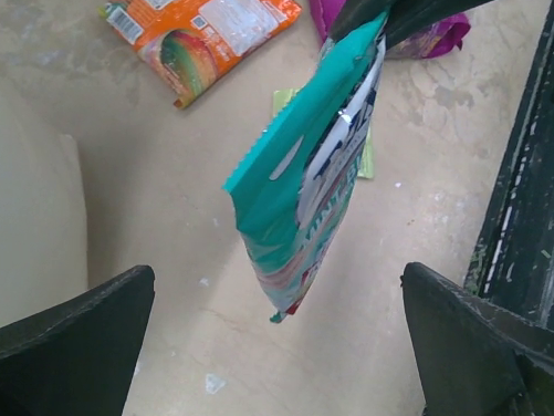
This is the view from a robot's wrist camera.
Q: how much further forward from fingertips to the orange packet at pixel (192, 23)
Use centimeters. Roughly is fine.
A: 32 cm.
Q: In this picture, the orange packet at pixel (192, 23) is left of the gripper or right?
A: Left.
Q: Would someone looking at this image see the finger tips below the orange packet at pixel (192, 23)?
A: Yes.
